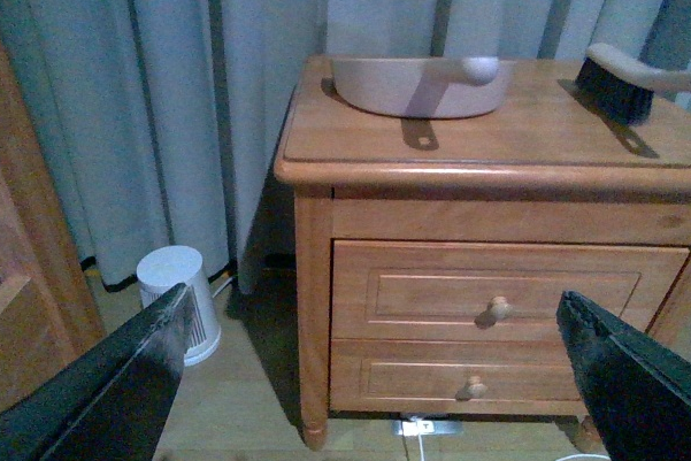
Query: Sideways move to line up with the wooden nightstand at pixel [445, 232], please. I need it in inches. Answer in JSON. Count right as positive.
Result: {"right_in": 4.2}
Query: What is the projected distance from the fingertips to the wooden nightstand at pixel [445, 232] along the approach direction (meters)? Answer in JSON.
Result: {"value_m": 0.315}
